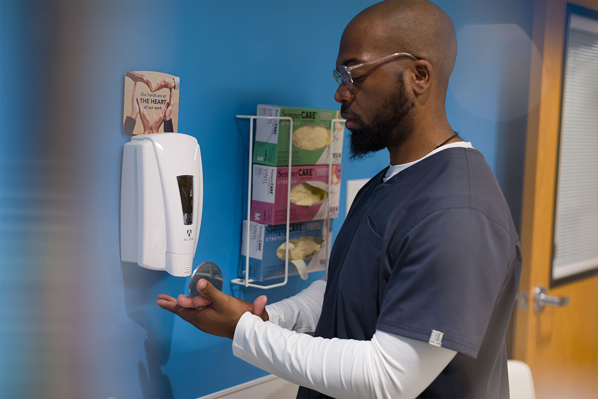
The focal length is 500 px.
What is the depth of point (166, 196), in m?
0.97
